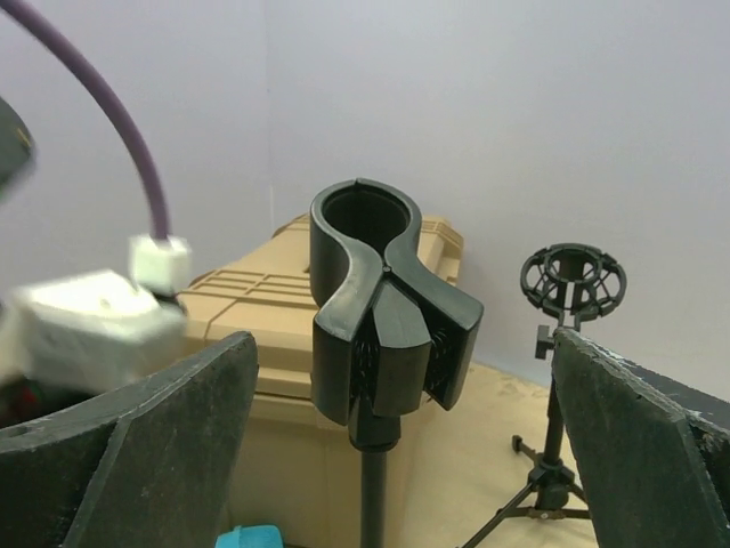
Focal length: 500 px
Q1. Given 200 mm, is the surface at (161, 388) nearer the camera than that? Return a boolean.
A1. True

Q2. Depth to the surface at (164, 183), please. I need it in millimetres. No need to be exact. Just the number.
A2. 844

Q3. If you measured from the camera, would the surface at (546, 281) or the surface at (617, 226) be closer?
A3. surface at (546, 281)

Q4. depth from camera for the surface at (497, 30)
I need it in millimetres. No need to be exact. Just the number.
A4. 629

